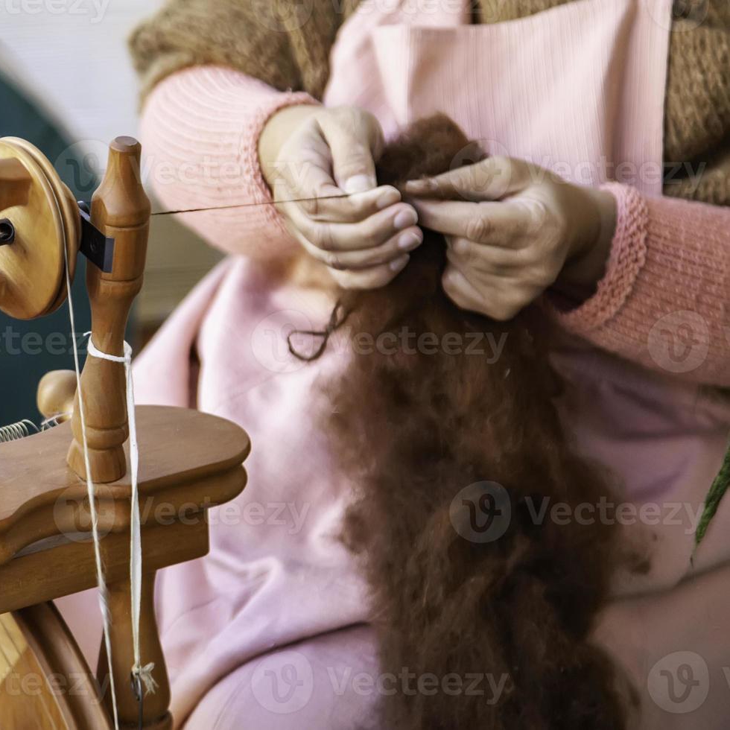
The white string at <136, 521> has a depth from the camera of 82.0 cm.
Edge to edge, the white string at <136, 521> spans 0.3 cm.
